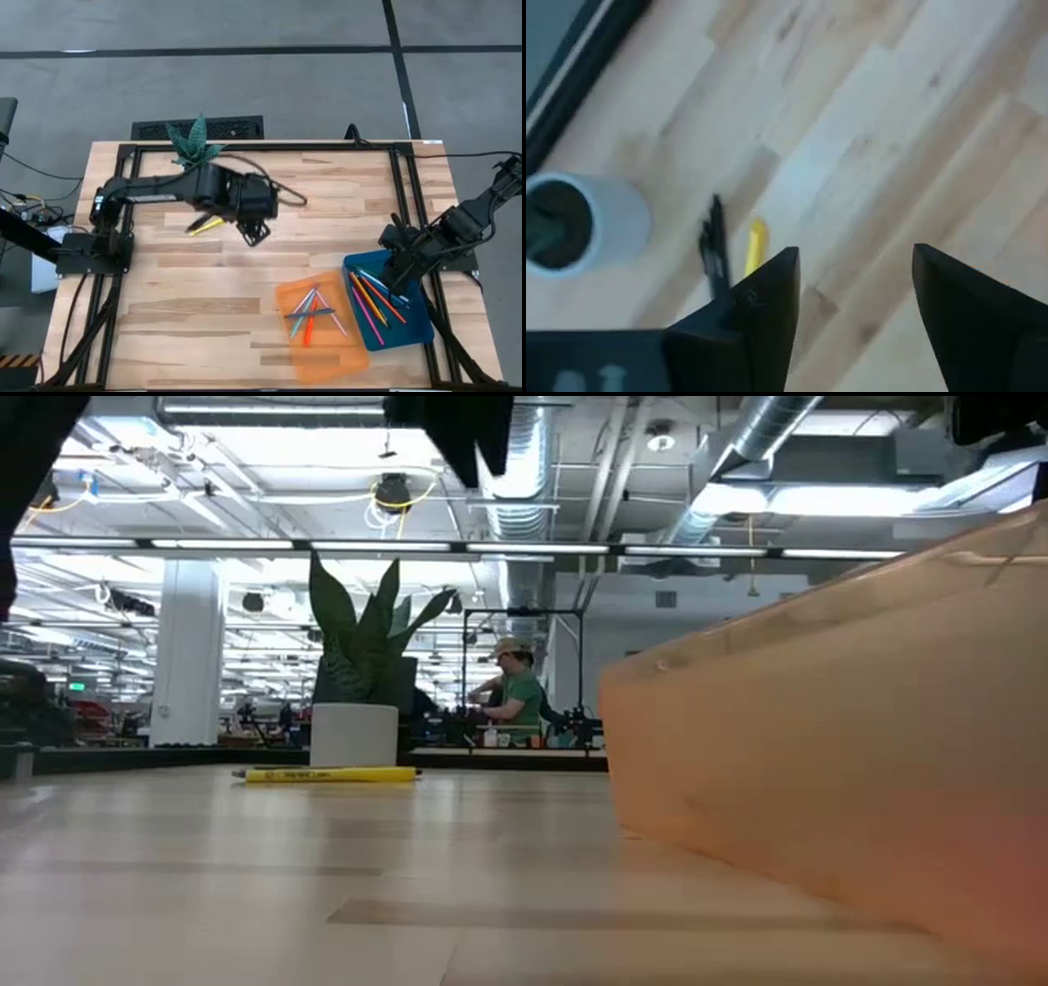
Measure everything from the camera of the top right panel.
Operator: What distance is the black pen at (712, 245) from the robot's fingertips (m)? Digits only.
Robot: 0.283
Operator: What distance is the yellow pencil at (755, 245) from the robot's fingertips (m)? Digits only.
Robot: 0.258
